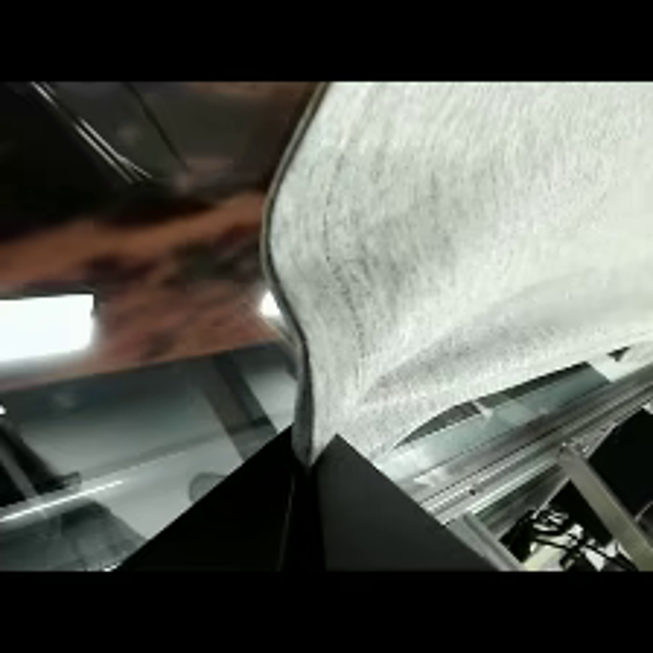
<question>depth from camera for the point at (511, 476)
(Unit: centimeters) Reply in plain English.</question>
<answer>I'd estimate 53.5 cm.</answer>
<question>Depth-wise, the point at (59, 103) or the point at (179, 450): which comes first? Reply in plain English.</question>
<answer>The point at (59, 103) is the nearer one.</answer>
<question>From where this photo was taken, how far away is the point at (150, 164) in centimeters? Reply in plain English.</question>
<answer>I'd estimate 14.3 cm.</answer>
<question>The point at (150, 164) from the point at (179, 450), distance in centimeters? Reply in plain English.</question>
<answer>Roughly 10.8 cm in a straight line.</answer>
